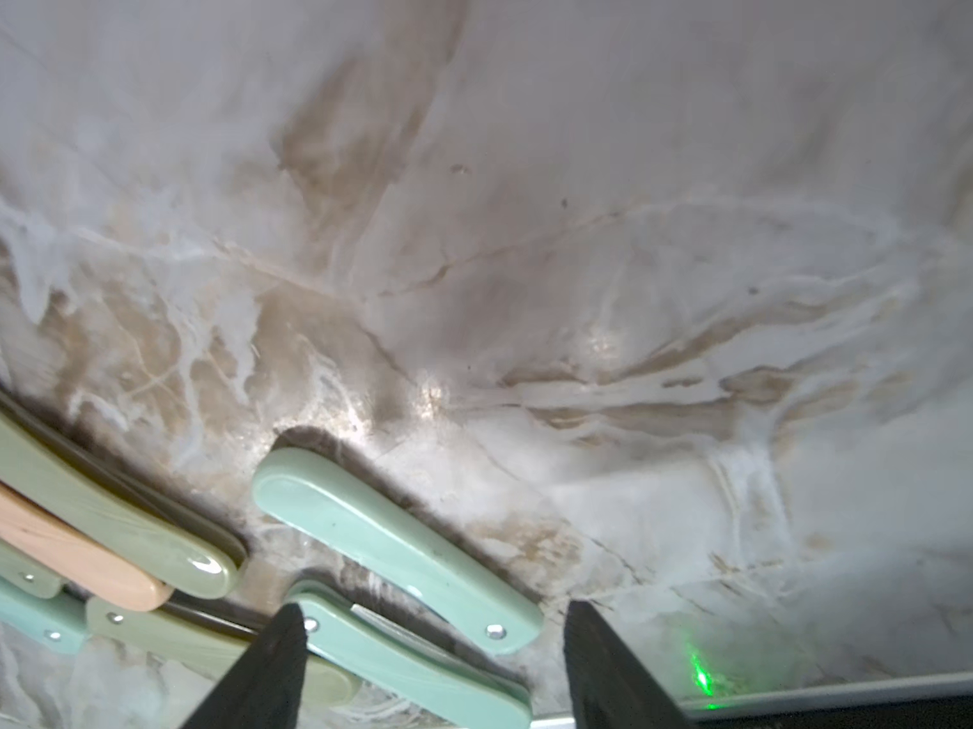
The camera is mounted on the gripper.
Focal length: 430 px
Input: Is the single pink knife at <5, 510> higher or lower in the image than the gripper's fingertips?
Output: Higher.
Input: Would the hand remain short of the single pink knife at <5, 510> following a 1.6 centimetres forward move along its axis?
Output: Yes.
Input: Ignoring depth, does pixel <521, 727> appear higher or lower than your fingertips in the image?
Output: Lower.
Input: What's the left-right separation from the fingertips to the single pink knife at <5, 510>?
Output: Left 13.5 centimetres.
